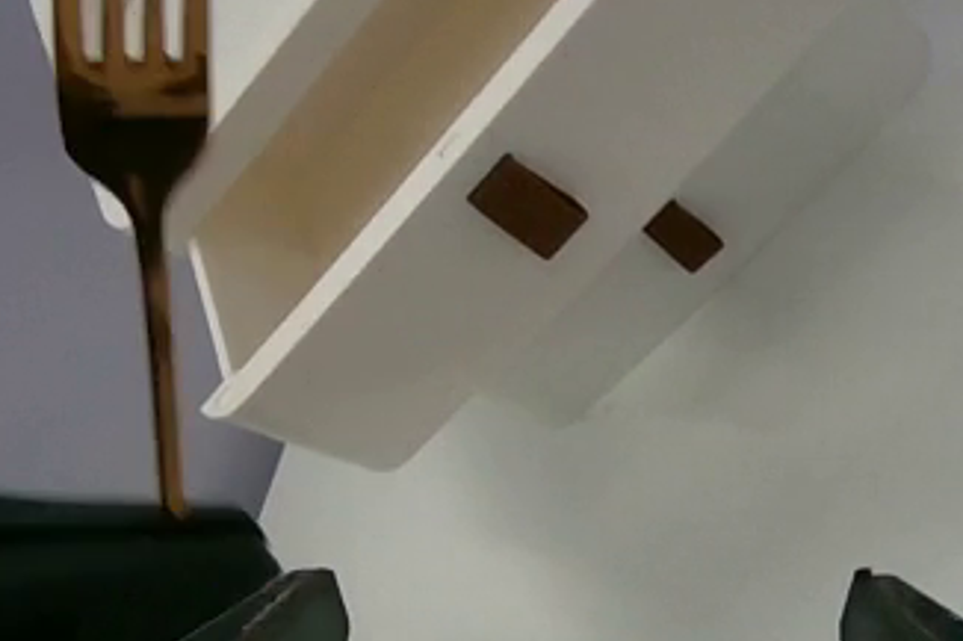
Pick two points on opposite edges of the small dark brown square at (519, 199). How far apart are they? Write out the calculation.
Real size ≈ 3.4 cm
Edges: (485, 174), (568, 236)
Apparent size = sqrt((568 - 485)^2 + (236 - 174)^2) = 104 px
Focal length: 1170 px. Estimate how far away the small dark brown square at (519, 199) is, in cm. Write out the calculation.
Distance = focal length * real size / apparent size = 1170 * 3.4 / 104 = 38.2 cm
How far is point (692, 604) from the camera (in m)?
0.525
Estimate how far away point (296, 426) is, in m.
0.413
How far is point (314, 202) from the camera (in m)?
0.470
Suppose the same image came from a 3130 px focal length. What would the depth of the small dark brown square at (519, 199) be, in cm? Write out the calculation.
Distance = focal length * real size / apparent size = 3130 * 3.4 / 104 = 102.3 cm
